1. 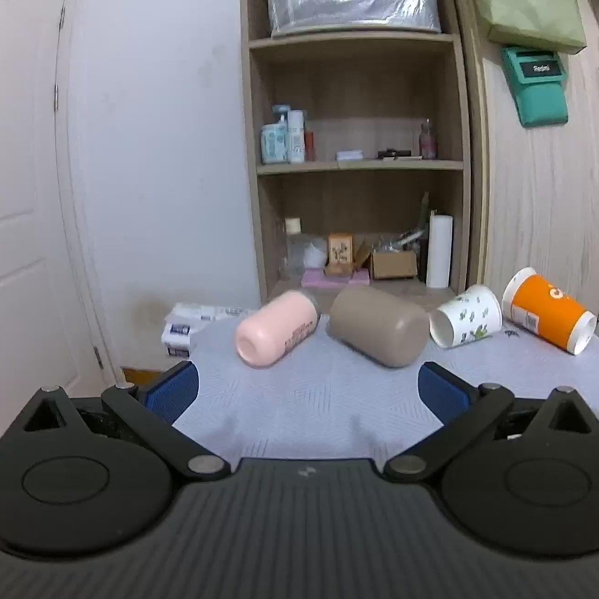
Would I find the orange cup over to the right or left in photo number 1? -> right
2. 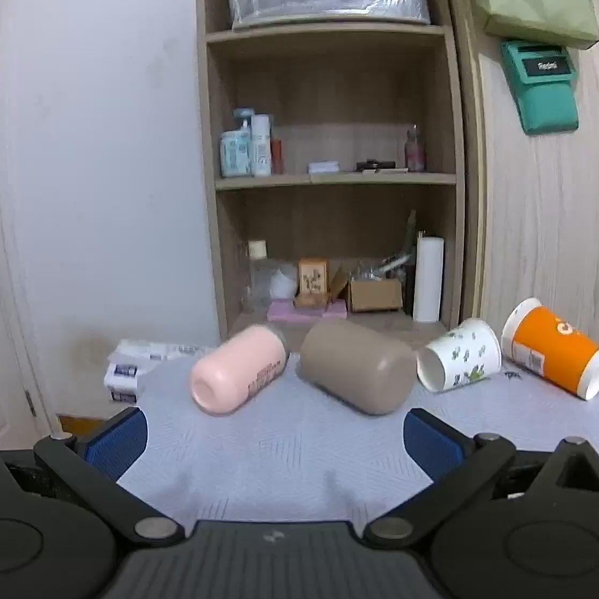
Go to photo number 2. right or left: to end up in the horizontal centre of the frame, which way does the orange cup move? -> left
